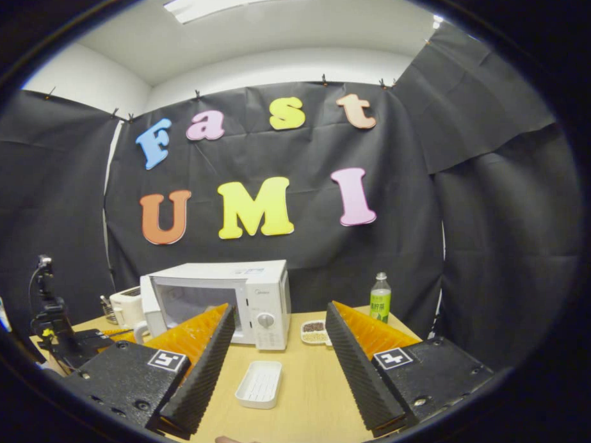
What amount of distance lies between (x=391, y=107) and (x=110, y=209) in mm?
1721

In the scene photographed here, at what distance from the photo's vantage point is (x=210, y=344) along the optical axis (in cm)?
8.3

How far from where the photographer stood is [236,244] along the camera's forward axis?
2.969ft

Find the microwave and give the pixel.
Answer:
(218, 298)

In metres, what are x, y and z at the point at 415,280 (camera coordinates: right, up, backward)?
(0.566, -0.301, -0.793)

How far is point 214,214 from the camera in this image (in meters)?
0.91

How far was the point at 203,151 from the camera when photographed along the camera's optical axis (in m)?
0.91

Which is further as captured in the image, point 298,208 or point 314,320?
point 298,208

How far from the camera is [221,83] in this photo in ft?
3.46

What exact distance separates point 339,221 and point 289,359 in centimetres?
64.6

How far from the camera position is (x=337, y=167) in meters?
0.93

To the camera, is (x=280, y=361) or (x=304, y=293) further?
(x=304, y=293)

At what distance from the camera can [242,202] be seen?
36.23 inches

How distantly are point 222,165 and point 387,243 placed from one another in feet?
2.90

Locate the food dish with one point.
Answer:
(314,331)

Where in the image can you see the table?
(308, 388)

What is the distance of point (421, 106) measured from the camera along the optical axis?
2.541 feet

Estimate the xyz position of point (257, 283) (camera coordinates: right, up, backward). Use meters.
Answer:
(-0.088, -0.168, -0.463)

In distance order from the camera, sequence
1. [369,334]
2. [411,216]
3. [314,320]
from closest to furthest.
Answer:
1. [369,334]
2. [314,320]
3. [411,216]

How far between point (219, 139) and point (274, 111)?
13.99 inches
